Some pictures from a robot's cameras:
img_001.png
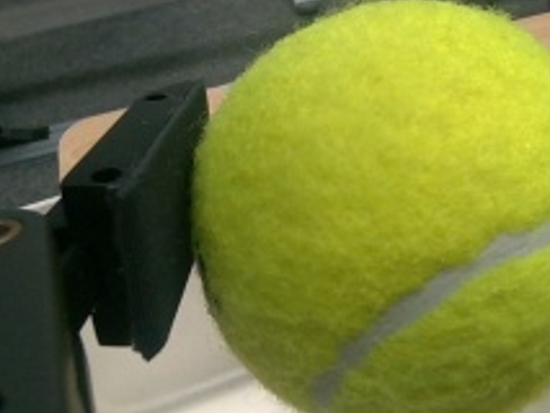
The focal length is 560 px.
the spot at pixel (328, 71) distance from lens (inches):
2.4
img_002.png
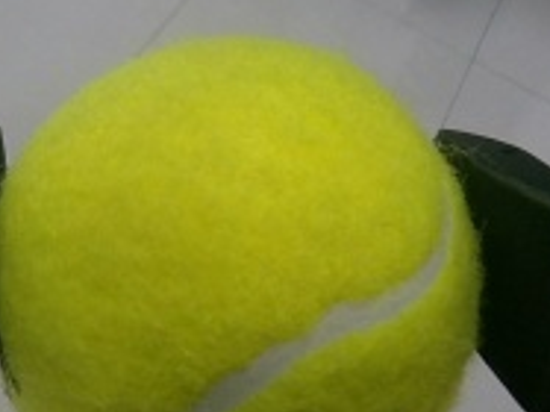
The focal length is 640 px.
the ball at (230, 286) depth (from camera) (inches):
2.2
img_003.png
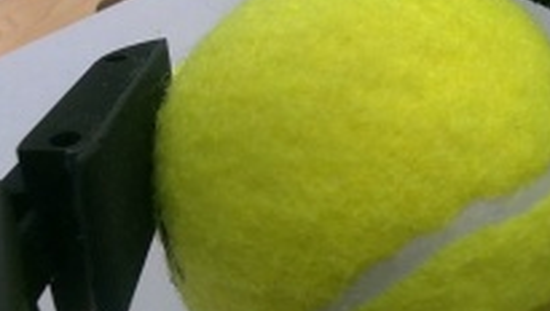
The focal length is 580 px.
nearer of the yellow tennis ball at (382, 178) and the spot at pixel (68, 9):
yellow tennis ball at (382, 178)
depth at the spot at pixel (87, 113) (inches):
3.3
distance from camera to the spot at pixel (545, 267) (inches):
2.4
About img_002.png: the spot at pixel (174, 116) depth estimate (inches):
2.4
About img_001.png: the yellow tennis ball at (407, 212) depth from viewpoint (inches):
2.2
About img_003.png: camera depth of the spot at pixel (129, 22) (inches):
17.9
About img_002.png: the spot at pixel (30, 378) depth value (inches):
2.4
